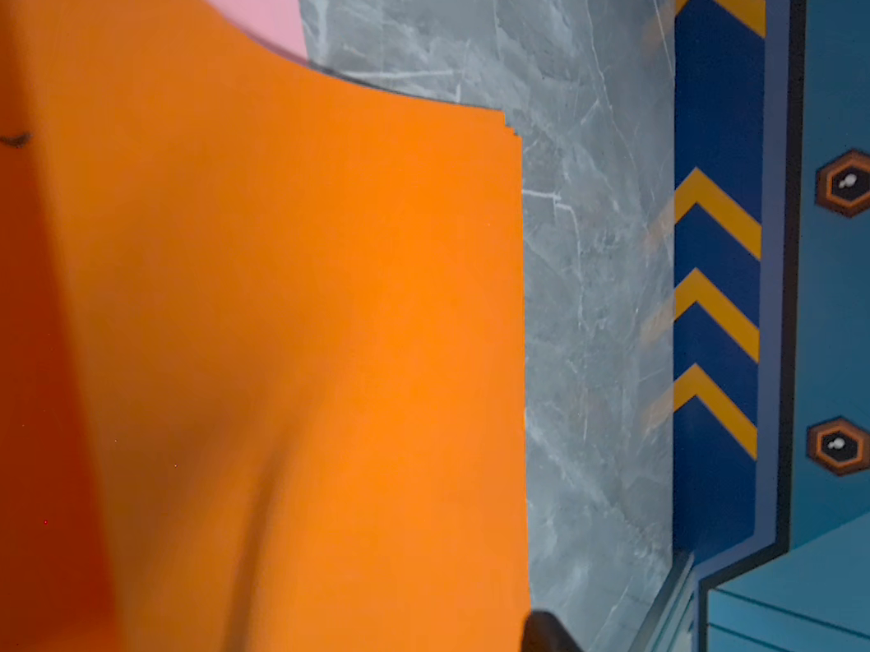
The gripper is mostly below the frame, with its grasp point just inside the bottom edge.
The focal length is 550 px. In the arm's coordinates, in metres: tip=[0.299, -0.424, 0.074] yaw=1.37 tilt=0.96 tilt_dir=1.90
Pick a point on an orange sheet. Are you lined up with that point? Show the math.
Orange sheet: pixel (299, 358)
Going straight down, the gripper lands at: (207, 555)
Gap right in the image ≈ 0.027 m
Gap up in the image ≈ 0.041 m
Image right, in the arm's axes = (cos(yaw), sin(yaw)) = (cos(1.37), sin(1.37)) = (0.199, 0.980)
Image up, in the arm's axes = (-sin(yaw), cos(yaw)) = (-0.980, 0.199)
Move = gap right × image right + gap up × image up = 0.027 × (0.199, 0.980) + 0.041 × (-0.980, 0.199) = (-0.035, 0.035) m
Target = tip + move = (0.299, -0.424) + (-0.035, 0.035) = (0.264, -0.389) m
Distance to move = √((-0.035)² + 0.035²) = 0.049 m
Lined up (within 0.02 m)? 0.049 ≥ 0.02, so no
